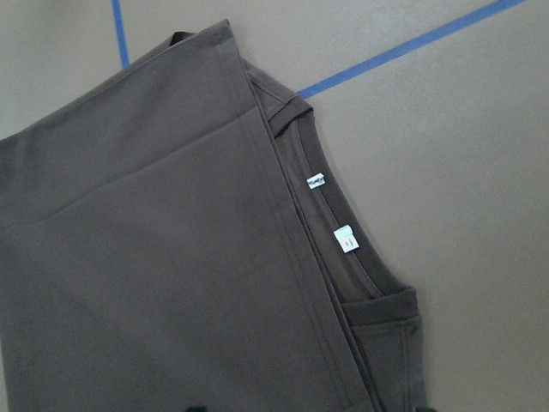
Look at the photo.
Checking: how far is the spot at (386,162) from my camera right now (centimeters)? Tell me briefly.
That's 31.1 cm.
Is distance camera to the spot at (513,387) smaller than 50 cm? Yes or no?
yes
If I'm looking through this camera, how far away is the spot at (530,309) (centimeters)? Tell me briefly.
Roughly 25.5 cm from the viewpoint.
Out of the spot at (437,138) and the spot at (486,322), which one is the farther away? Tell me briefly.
The spot at (437,138) is farther.
